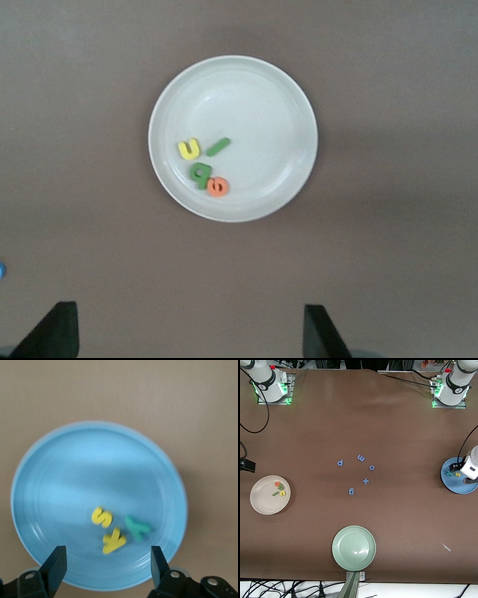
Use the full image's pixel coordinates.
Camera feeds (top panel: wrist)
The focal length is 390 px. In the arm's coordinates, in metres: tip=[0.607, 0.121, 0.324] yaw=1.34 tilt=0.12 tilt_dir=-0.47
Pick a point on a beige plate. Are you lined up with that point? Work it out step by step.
Beige plate: at (267, 102)
Going straight down, the gripper lands at: (215, 161)
Offset right in the picture ≈ 0.063 m
Offset up in the picture ≈ 0.072 m
Picture right, in the arm's axes = (cos(yaw), sin(yaw)) = (cos(1.34), sin(1.34)) = (0.229, 0.973)
Picture up, in the arm's axes = (-sin(yaw), cos(yaw)) = (-0.973, 0.229)
Move = offset right · picture right + offset up · picture up = 0.063 · (0.229, 0.973) + 0.072 · (-0.973, 0.229) = (-0.056, 0.078) m
Goal = tip + move = (0.607, 0.121) + (-0.056, 0.078) = (0.551, 0.199) m
Length of the move = √((-0.056)² + 0.078²) = 0.096 m
Lined up (within 0.02 m)? 0.096 ≥ 0.02, so no
